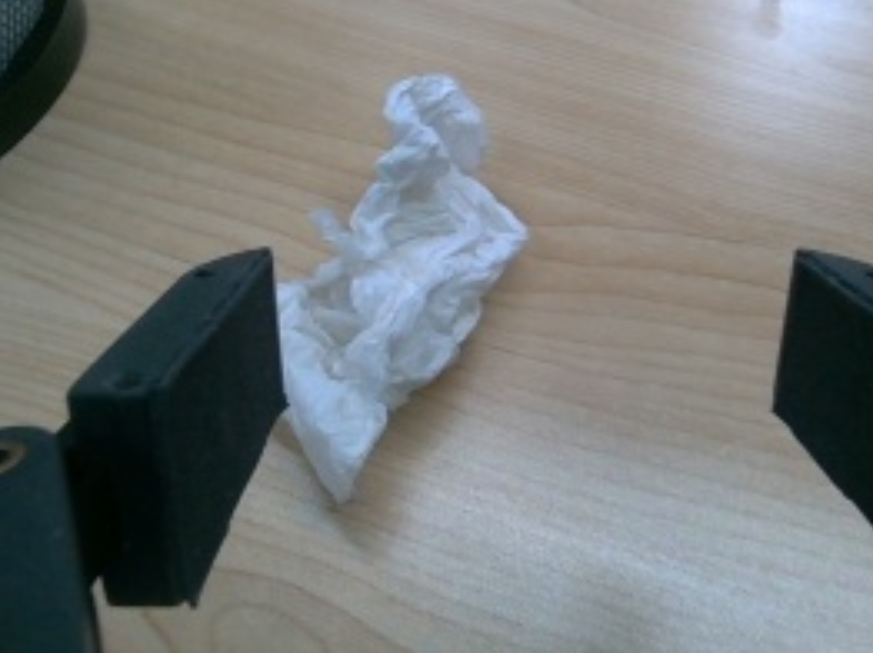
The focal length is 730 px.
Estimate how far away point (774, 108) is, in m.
0.232
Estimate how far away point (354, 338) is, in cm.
16.2
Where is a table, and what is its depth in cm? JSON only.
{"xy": [791, 54], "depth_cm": 24.8}
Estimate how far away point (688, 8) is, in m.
0.266
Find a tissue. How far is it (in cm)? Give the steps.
Position in the image: (404, 261)
Opposite edges: (333, 255), (469, 332)
Apparent size = sqrt((469 - 333)**2 + (332 - 255)**2) = 156 px
Real size ~ 3.9 cm
Distance from the camera = focal length * real size / apparent size = 730 * 3.9 / 156 = 18.2 cm
